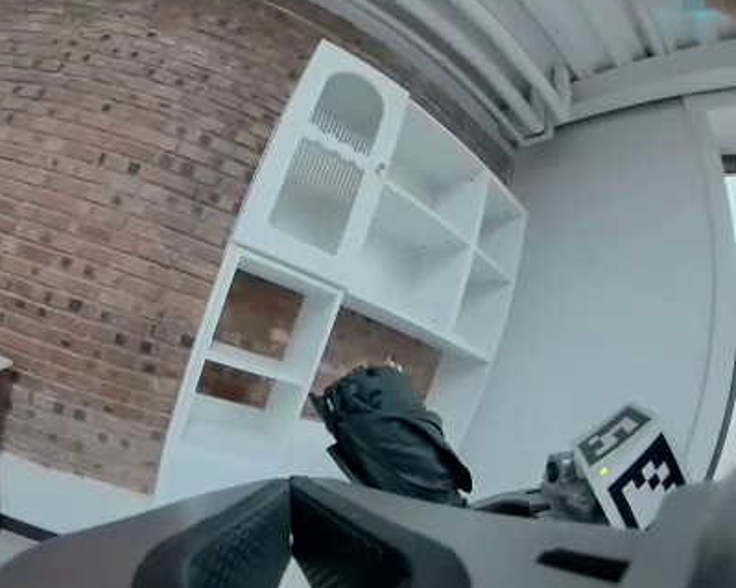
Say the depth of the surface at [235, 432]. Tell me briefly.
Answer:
Close to 66.9 centimetres.
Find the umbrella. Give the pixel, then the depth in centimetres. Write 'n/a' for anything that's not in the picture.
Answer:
[391, 432], 17.0 centimetres
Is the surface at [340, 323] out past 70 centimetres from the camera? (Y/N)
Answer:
Y
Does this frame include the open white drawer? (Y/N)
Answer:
N
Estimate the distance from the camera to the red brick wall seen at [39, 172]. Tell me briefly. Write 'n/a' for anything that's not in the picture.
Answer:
43.2 centimetres or so.
